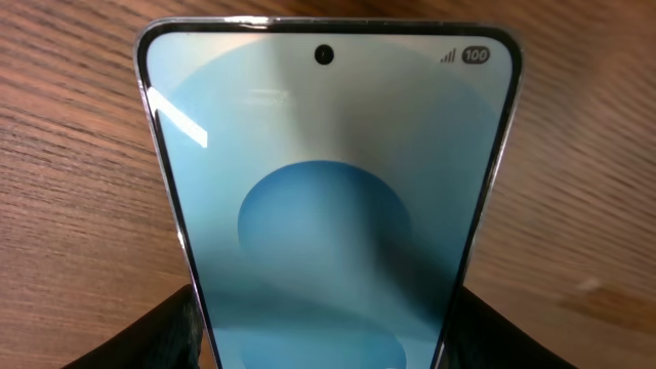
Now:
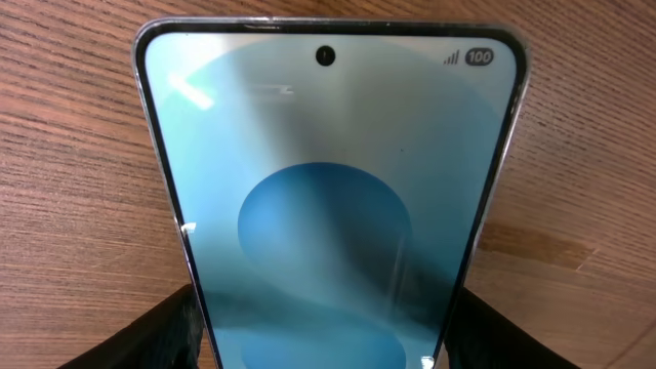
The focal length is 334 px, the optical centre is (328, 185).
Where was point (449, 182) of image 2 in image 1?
moved
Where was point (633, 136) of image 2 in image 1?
out of view
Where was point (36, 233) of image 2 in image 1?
[72, 255]
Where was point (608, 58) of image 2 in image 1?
out of view
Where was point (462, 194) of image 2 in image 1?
moved
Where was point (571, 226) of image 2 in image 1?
out of view
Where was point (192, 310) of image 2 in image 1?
on the gripper
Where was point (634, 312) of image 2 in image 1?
out of view
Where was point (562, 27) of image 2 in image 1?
out of view
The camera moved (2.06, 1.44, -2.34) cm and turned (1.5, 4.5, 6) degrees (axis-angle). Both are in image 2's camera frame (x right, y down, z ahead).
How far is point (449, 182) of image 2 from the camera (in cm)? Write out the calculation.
Same point in image 1: it moved, so can't triangulate
Estimated depth ~ 7.5 cm
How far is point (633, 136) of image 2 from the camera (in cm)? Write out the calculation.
Same point in image 1: out of view, so can't triangulate
Estimated depth ~ 15.2 cm
